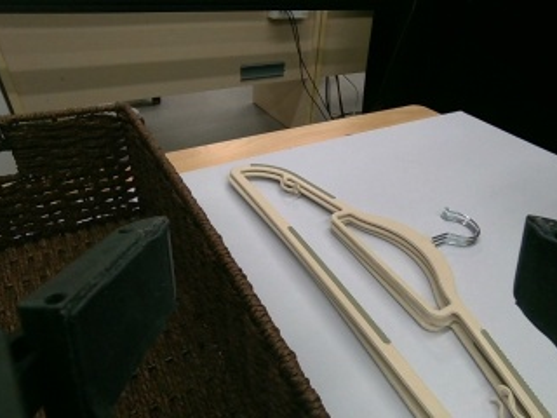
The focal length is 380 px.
Work out which of point (206, 298) and point (249, 89) is closer to the camera.
(A) point (206, 298) (B) point (249, 89)
(A)

Work out which of point (392, 216) and point (117, 35) is closer to the camera.
(A) point (117, 35) (B) point (392, 216)
(B)

Work out which of point (227, 251) and point (234, 54) is closer to the camera.
(A) point (227, 251) (B) point (234, 54)
(A)

How distant is point (133, 80) from point (117, 35)?
(A) 8 centimetres (B) 31 centimetres (C) 16 centimetres
(C)

In the actual world, point (392, 216) is how far from point (234, 54)?
(A) 130 centimetres (B) 65 centimetres
(A)

I'd like to know the distance between point (249, 89) and point (227, 251).
(A) 641 centimetres (B) 1061 centimetres (C) 388 centimetres (D) 234 centimetres
(D)

i need the depth for point (133, 80)
(A) 78 centimetres (B) 249 centimetres (C) 43 centimetres (D) 139 centimetres
(D)

